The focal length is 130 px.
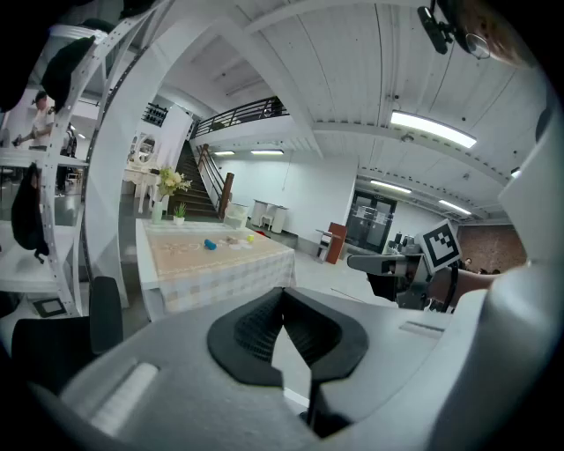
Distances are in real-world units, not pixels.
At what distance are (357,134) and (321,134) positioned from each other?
0.910 metres

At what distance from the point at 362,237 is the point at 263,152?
4797 millimetres

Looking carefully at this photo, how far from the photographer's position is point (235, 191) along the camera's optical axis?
4.765 m

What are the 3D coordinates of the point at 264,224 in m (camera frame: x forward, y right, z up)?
(3.907, -0.495, -0.020)

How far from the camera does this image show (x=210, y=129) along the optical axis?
4181 mm

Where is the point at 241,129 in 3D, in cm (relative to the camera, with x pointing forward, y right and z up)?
(319.1, -110.8, 262.6)

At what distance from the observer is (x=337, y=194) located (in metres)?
3.272

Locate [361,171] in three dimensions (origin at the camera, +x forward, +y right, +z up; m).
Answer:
(3.597, 2.481, 1.618)

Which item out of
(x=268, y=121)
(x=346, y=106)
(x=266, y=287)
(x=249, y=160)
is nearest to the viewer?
(x=266, y=287)

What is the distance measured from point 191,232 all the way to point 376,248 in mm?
5948

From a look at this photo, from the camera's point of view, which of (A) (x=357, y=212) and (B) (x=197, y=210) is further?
(A) (x=357, y=212)

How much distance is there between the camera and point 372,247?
470.4cm

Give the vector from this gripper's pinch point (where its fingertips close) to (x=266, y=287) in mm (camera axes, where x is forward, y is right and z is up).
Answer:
(595, -92, -310)

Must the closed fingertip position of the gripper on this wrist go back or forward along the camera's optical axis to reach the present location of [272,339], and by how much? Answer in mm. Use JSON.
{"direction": "back", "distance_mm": 26}

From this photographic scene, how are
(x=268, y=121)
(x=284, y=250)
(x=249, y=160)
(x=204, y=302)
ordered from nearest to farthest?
1. (x=204, y=302)
2. (x=284, y=250)
3. (x=268, y=121)
4. (x=249, y=160)

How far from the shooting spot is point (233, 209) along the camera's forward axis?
0.948 m

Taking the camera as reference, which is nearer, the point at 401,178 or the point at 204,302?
the point at 204,302

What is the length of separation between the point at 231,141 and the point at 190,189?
2.021m

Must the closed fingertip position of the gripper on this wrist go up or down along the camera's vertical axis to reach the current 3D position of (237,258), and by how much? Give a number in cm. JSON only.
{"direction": "down", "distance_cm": 9.5}

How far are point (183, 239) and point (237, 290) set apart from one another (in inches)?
13.29

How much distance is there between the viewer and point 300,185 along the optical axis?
368.9cm

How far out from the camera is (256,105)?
3144 millimetres

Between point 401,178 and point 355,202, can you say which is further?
point 355,202

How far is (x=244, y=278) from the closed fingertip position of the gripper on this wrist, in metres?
0.492

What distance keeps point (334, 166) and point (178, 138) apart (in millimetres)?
3757

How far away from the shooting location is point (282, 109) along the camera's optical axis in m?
2.742

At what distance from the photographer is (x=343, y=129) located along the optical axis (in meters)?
1.999
